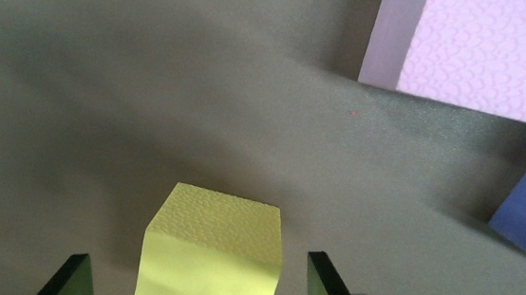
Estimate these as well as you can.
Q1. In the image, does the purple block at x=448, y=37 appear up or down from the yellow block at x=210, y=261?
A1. up

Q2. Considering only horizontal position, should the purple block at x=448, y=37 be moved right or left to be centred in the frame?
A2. left

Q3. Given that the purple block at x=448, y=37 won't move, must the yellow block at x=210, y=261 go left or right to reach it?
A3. right

